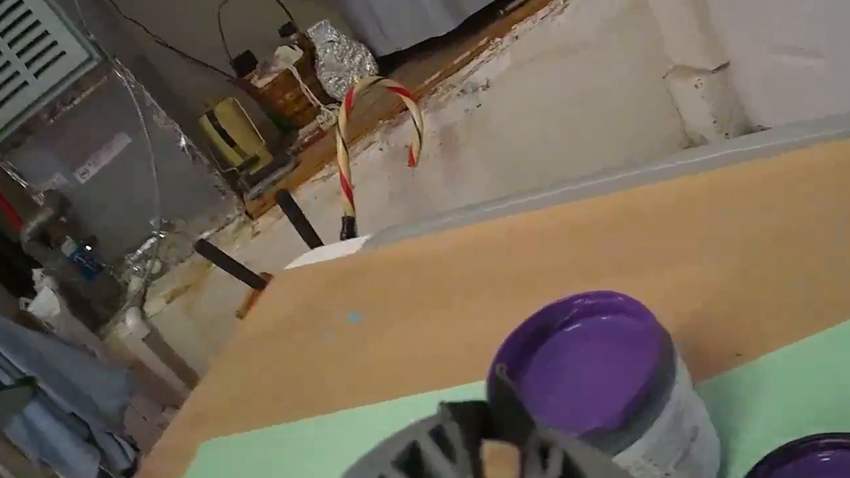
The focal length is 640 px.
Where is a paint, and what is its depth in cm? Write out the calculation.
Position in the image: (592, 363)
Opposite edges: (529, 317), (720, 461)
Size in the image = √((720 - 529)² + (461 - 317)²) = 239 px
Real size ≈ 9.2 cm
Depth = focal length × real size / size in the image = 640 × 9.2 / 239 = 24.6 cm
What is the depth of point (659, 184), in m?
0.42
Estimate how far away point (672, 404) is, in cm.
21.5
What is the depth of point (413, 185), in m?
1.56
